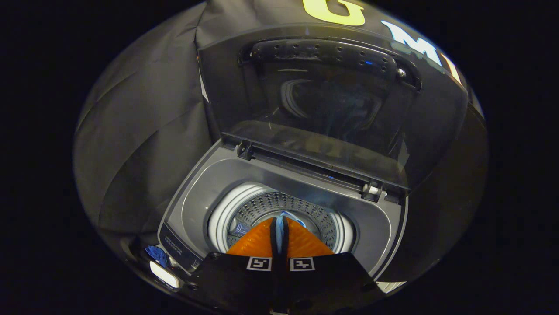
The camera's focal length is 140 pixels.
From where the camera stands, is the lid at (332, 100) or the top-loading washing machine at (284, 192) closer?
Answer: The lid.
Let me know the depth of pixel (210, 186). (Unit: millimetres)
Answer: 254 mm.
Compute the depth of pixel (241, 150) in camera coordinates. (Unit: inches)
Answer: 10.8 in.
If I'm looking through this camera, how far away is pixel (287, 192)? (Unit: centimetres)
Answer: 27.7 cm.
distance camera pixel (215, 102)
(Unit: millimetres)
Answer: 203 mm.
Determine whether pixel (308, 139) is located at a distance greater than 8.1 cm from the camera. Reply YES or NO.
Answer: YES.
